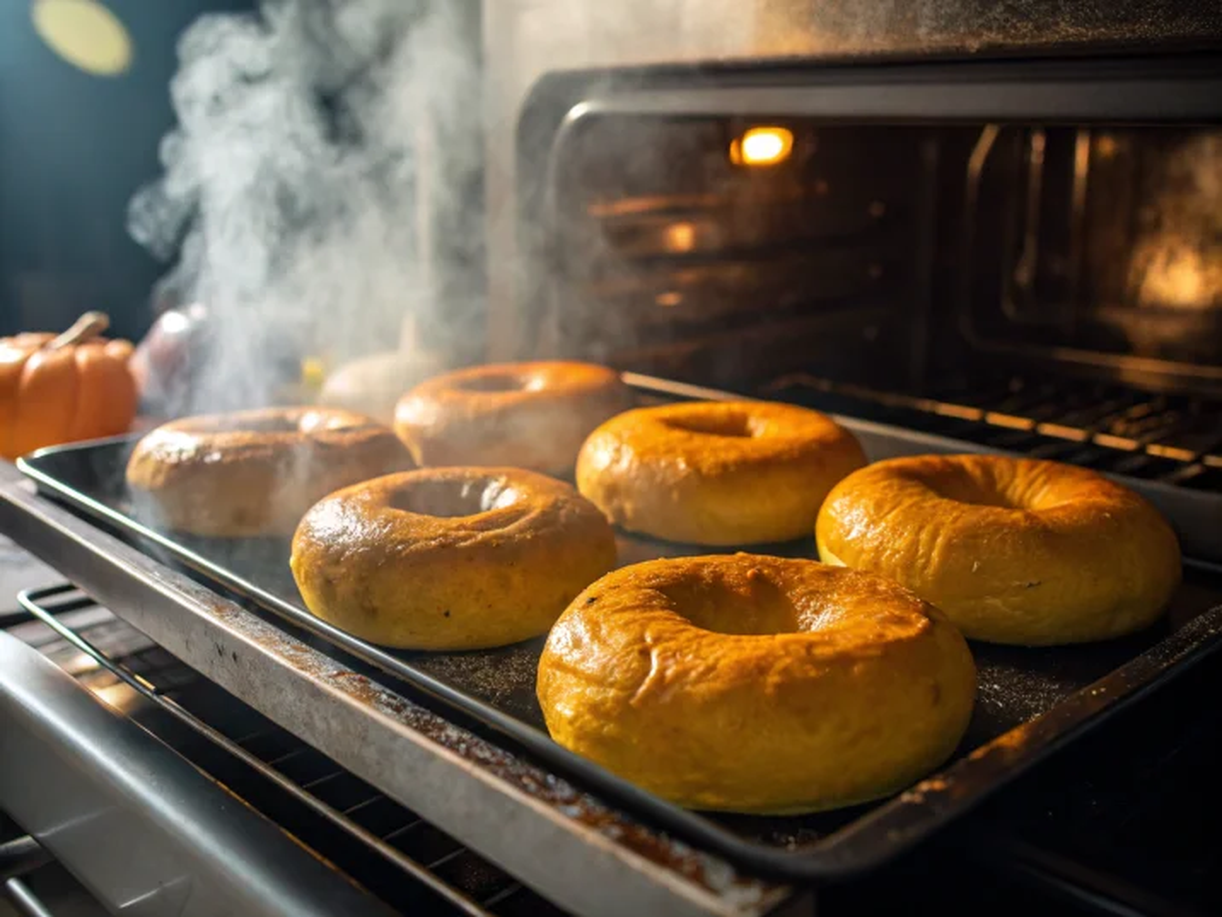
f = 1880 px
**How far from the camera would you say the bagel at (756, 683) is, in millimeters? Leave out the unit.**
462

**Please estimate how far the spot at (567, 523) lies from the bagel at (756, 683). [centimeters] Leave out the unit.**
14.0

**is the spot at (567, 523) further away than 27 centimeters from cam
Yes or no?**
Yes

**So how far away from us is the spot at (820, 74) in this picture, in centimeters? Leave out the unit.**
62.7

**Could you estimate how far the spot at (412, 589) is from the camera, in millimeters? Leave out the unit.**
555

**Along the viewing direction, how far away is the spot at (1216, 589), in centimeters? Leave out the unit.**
59.8

